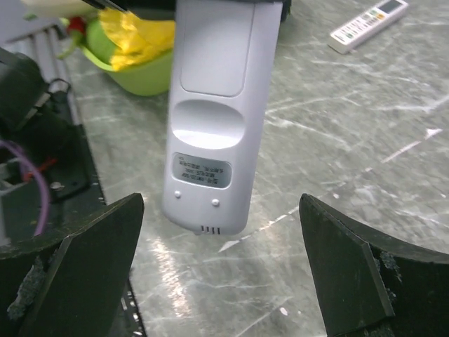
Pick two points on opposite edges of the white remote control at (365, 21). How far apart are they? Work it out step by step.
True size ≈ 4.0 cm
Edges: (361, 14), (374, 34)
Apparent size = √((374 − 361)² + (34 − 14)²) = 24 px
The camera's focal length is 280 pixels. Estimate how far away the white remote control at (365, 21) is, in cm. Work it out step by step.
Depth = focal length × true size / apparent size = 280 × 4.0 / 24 = 46.7 cm
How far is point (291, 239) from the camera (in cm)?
31.0
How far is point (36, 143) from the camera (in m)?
0.36
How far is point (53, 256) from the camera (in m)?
0.07
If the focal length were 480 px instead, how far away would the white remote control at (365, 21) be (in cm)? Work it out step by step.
Depth = focal length × true size / apparent size = 480 × 4.0 / 24 = 80.0 cm
